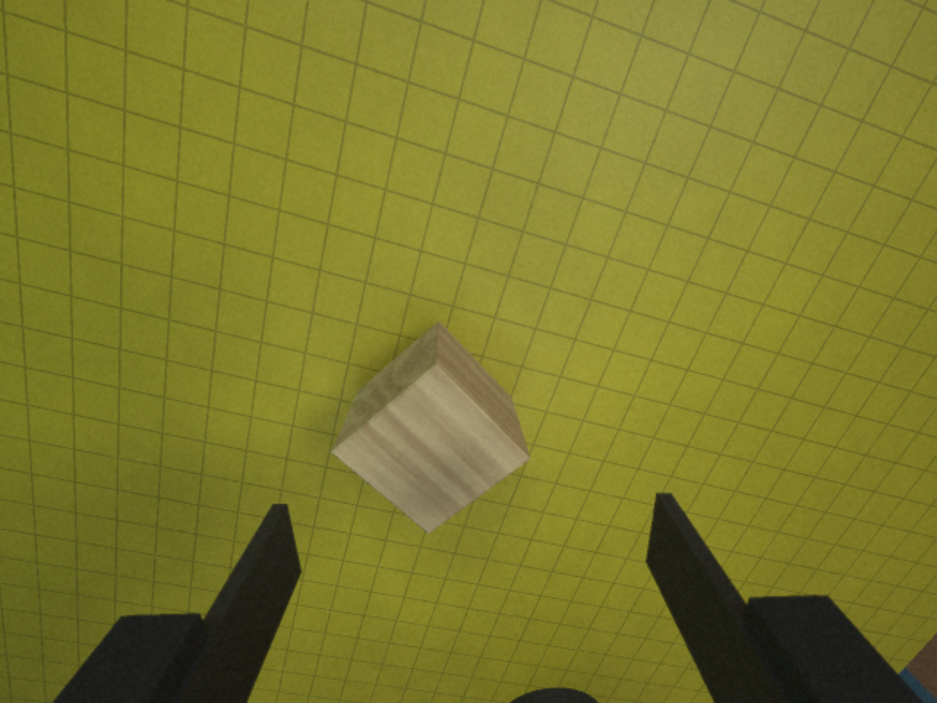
Prompt: How far ahead of the fingertips, in the direction they point, is the point at [265, 246] (metres)? Number only.
Response: 0.127

Prompt: Is the gripper going to be short of the block even after moving 0.1 meters in the direction it points?
Response: no

Prompt: Say the move that gets the fingers lined up with the point at [265, 246]. Use metres. Number only. Positive means right and up.
Response: -0.098, 0.057

Prompt: Along the gripper frame's vertical axis, how far is the point at [180, 298] from where the gripper points (metres)? Number only. Count up as positive.
Response: 0.032

Prompt: How far off is the point at [40, 485] from the hand's fingertips (metres)? Number only.
Response: 0.287

Prompt: Determine the left-right offset of the block from the fingertips. Use metres. Number only. Positive means right.
Response: -0.015

